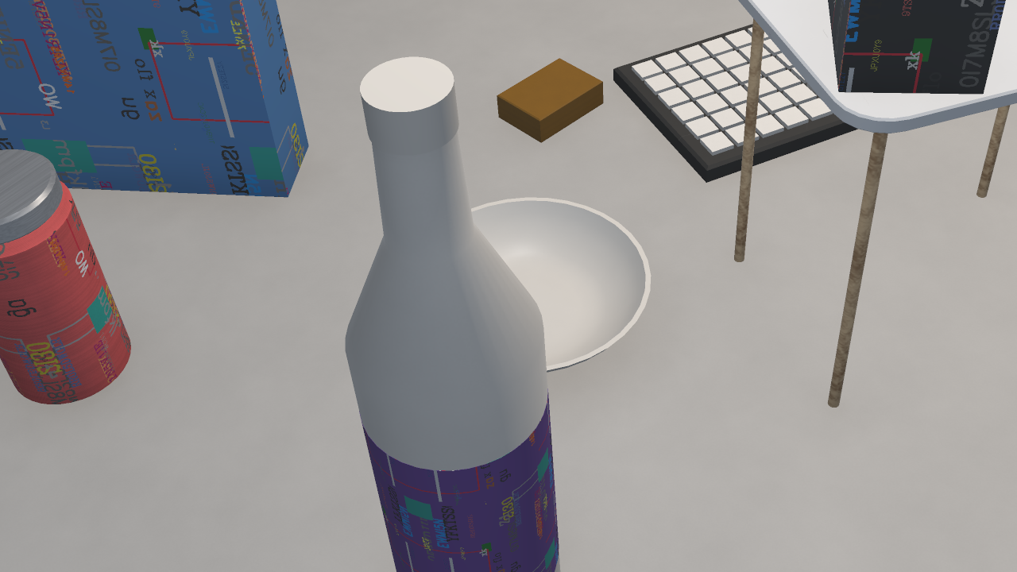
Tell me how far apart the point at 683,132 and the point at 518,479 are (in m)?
0.40

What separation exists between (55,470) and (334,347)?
0.547 ft

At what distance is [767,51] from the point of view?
2.919 feet

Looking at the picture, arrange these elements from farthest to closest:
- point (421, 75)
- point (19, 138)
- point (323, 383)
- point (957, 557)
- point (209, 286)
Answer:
point (19, 138), point (209, 286), point (323, 383), point (957, 557), point (421, 75)

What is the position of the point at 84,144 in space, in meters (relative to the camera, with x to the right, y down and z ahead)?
(-0.279, -0.093, 0.827)

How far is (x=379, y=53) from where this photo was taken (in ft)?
3.12

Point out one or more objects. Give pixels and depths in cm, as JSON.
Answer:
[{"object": "box", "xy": [550, 99], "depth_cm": 86.0}]

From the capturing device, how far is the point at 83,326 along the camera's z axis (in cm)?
68.4

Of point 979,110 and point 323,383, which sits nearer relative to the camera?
point 979,110

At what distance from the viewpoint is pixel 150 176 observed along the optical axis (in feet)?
2.75

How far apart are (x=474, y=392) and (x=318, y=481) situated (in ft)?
0.79

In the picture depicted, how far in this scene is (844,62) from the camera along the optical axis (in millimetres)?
533

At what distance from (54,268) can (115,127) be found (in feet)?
0.61

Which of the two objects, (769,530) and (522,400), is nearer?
(522,400)

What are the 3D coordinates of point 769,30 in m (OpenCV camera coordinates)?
(0.122, -0.120, 0.588)

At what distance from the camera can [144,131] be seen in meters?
0.81

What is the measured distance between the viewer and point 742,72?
0.87 m

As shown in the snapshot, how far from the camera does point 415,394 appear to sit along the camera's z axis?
0.45 meters
